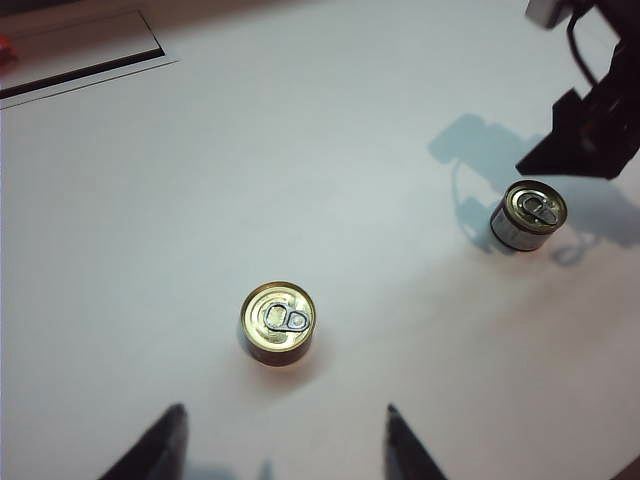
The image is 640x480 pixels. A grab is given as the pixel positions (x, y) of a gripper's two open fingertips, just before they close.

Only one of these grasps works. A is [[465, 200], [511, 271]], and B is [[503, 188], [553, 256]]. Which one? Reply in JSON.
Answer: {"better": "B", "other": "slips"}

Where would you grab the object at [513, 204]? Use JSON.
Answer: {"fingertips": [[486, 198], [559, 246]]}

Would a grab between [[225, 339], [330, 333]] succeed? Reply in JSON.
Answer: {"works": true}

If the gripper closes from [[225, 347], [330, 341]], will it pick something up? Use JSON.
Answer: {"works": true}

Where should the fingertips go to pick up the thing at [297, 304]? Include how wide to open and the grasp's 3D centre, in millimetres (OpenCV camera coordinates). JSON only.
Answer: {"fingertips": [[229, 332], [326, 326]], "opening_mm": 74, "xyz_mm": [-38, 68, 348]}

